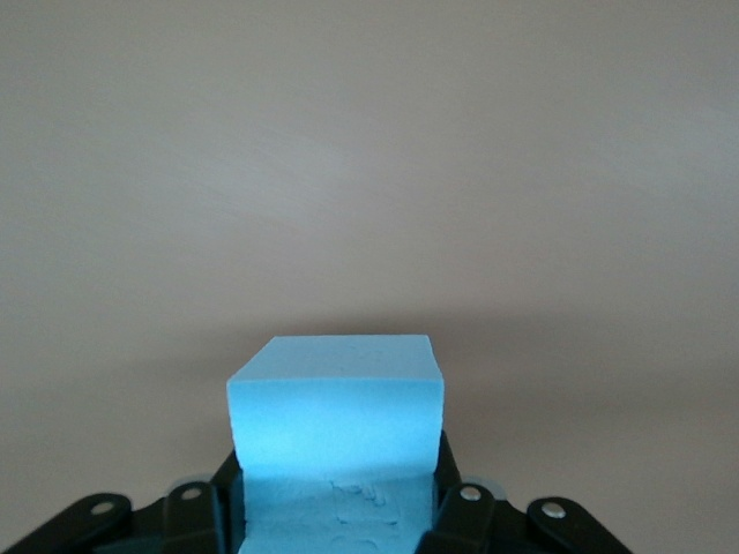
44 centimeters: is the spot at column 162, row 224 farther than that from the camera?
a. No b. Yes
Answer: a.
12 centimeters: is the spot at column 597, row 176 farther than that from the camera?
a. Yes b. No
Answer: a.
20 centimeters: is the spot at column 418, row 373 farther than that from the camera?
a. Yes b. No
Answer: b.
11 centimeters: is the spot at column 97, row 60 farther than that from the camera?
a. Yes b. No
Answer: a.
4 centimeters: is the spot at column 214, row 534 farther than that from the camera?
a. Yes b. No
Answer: a.
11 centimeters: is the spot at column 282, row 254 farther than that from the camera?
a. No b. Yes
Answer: b.
